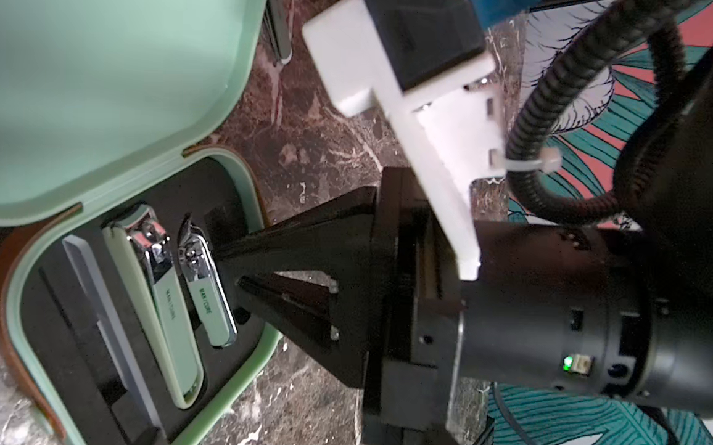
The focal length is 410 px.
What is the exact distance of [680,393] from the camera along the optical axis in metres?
0.147

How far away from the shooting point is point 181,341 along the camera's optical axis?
0.162 meters

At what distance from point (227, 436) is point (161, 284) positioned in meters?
0.104

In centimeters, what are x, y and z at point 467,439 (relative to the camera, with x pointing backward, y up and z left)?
(-67.1, -30.7, -16.0)

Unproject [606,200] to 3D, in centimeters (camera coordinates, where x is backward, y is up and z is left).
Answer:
(-15.8, 0.7, -8.4)

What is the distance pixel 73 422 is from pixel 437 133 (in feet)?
0.490

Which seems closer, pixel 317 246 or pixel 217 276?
pixel 317 246

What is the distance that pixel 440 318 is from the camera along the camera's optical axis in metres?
0.119

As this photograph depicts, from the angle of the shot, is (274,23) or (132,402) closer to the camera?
(132,402)

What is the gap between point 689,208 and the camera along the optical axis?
4.76 inches

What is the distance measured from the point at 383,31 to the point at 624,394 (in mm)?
130

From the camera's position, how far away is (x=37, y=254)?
0.111 m

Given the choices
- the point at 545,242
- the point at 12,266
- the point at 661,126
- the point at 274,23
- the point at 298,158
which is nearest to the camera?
the point at 12,266

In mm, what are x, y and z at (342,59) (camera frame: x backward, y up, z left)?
(-117, 43, 5)

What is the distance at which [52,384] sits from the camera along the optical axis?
121mm

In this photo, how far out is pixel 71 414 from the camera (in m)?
0.127

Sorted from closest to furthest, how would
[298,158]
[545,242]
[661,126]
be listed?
1. [661,126]
2. [545,242]
3. [298,158]

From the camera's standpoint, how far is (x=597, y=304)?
146mm

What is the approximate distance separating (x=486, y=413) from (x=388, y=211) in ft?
2.381

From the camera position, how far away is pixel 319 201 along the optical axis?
26.6cm

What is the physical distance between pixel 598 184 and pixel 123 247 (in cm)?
80.5
